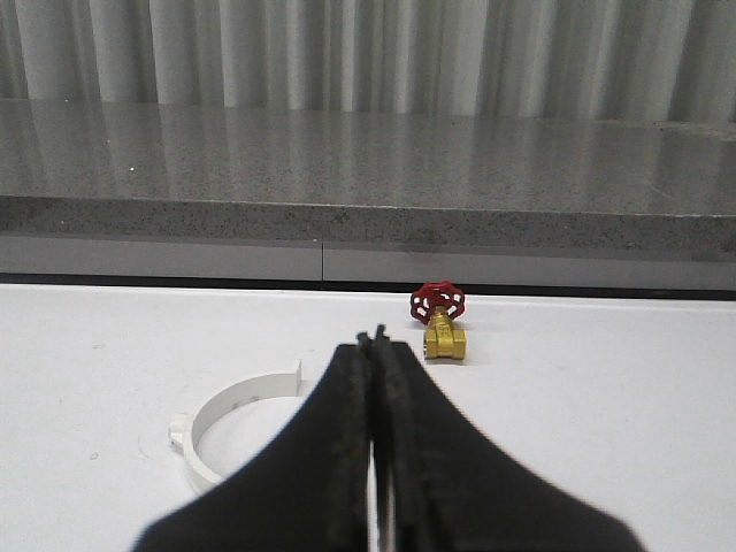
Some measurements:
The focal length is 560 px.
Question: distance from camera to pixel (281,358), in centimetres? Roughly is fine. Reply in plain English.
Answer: Seen from the camera, pixel (281,358) lies at a depth of 48 cm.

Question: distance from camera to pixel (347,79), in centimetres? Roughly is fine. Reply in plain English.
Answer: Seen from the camera, pixel (347,79) lies at a depth of 109 cm.

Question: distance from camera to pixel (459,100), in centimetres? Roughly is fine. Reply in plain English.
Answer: Seen from the camera, pixel (459,100) lies at a depth of 111 cm.

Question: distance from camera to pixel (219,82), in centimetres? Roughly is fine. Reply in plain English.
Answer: Seen from the camera, pixel (219,82) lies at a depth of 111 cm.

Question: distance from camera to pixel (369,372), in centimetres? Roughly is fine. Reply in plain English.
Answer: Seen from the camera, pixel (369,372) lies at a depth of 11 cm.

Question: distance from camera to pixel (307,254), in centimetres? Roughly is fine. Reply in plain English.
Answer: Seen from the camera, pixel (307,254) lies at a depth of 59 cm.

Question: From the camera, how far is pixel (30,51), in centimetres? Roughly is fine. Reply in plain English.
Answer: The camera sees pixel (30,51) at a depth of 107 cm.

